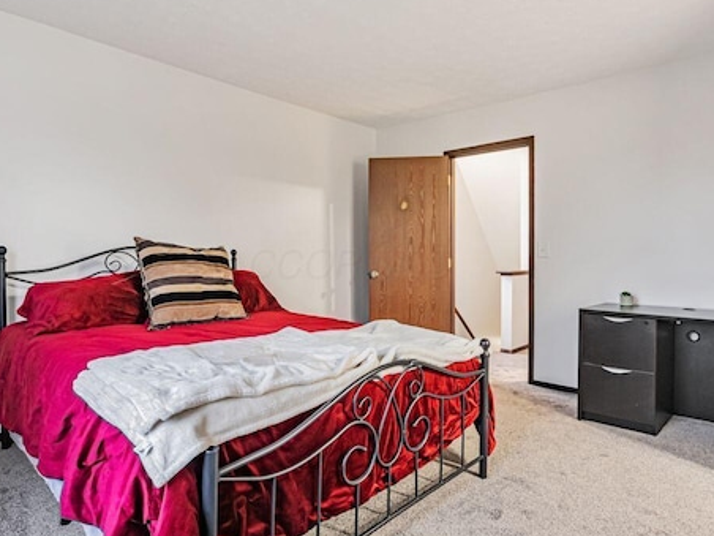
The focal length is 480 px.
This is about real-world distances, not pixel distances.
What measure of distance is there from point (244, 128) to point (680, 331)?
3356mm

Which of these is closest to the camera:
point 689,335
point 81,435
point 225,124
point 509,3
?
point 81,435

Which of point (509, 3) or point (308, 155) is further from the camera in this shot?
point (308, 155)

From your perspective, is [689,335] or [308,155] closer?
[689,335]

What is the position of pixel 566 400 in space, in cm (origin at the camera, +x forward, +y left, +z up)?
(344, -149, -94)

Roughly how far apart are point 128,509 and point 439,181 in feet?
12.0

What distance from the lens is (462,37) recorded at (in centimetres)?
283

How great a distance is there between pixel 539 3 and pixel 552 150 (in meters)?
1.48

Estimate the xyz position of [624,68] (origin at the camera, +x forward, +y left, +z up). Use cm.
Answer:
(330, -184, 137)

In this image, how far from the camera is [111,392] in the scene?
135 centimetres

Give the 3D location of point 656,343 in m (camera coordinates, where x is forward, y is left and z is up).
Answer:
(2.80, -1.73, -0.44)

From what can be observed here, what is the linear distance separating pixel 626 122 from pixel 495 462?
8.30ft

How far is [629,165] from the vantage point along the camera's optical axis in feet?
11.1

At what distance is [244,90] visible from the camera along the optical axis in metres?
3.72

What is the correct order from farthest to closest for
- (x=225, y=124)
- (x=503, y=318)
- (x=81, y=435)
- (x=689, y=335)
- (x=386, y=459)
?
(x=503, y=318) > (x=225, y=124) > (x=689, y=335) > (x=386, y=459) > (x=81, y=435)

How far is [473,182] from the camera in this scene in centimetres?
565

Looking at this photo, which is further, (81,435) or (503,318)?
(503,318)

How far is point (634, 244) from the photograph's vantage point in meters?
3.37

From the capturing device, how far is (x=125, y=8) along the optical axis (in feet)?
8.24

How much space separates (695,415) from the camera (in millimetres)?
3015

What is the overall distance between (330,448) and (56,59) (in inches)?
107

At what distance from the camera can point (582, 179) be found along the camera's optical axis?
142 inches

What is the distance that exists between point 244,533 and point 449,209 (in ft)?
11.1
